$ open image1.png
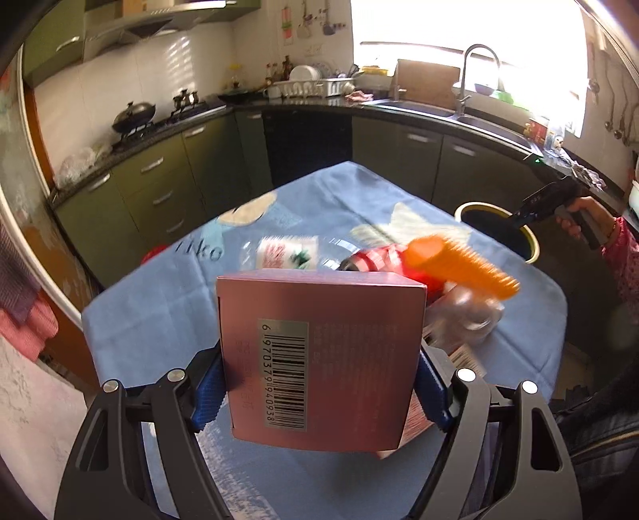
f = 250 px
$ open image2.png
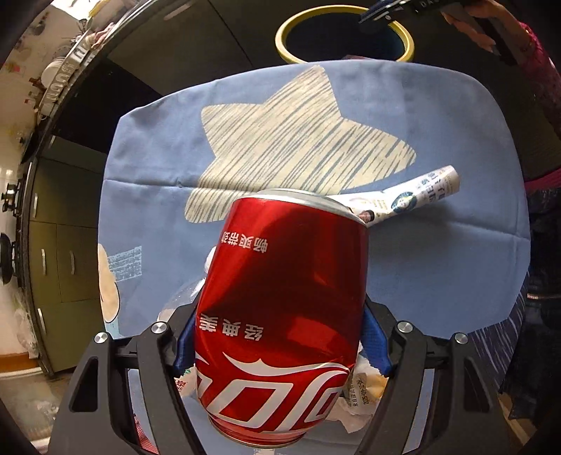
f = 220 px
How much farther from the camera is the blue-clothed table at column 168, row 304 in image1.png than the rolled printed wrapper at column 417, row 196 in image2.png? 15.5 centimeters
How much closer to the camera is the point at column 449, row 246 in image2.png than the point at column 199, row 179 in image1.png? 121.4 centimeters
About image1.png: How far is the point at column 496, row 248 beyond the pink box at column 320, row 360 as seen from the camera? 25.5 centimeters
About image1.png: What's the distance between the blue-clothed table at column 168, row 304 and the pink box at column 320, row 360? 28.9 centimeters
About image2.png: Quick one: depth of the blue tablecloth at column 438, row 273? 14.0 centimeters
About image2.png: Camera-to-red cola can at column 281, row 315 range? 7.4 centimeters
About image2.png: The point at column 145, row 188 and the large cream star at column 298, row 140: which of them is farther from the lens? the point at column 145, row 188
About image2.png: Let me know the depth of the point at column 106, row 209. 23.0 centimeters
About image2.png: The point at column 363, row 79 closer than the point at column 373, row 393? no
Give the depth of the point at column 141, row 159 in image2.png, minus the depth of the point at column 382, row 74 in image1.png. -86.9 centimeters
